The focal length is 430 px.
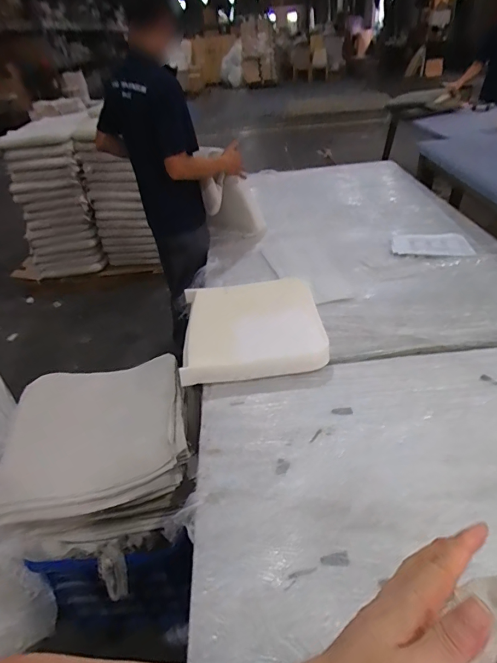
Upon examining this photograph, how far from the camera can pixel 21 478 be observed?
127.7cm

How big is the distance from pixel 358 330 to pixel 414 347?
169mm

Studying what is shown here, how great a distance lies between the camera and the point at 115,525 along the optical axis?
1126 mm

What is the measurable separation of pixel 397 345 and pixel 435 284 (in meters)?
0.366

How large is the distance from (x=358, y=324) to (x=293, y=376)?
0.321 metres

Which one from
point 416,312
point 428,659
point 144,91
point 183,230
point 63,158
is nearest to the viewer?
point 428,659

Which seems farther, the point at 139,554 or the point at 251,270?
the point at 251,270

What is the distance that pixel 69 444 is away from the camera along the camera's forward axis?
135.8 centimetres

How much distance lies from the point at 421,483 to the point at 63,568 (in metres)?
0.914

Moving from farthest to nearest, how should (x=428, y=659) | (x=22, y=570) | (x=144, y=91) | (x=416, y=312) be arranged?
(x=144, y=91) > (x=416, y=312) > (x=22, y=570) > (x=428, y=659)

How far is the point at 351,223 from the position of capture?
2022 mm

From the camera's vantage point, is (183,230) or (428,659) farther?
(183,230)

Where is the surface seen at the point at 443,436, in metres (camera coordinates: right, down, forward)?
(0.439, 0.238, 0.959)

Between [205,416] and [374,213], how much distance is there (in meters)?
1.506

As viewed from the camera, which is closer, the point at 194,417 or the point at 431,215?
the point at 194,417

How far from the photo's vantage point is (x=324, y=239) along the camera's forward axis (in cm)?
189.6

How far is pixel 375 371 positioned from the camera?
1.174 meters

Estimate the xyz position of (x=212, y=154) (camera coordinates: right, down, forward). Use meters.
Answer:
(-0.142, -0.702, 1.686)

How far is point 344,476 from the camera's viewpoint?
0.913 m

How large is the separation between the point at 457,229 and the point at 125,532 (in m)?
1.785

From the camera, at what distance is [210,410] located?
43.87 inches

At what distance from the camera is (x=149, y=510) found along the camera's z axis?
1.115 meters

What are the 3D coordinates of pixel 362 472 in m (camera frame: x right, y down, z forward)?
(0.245, 0.304, 0.916)
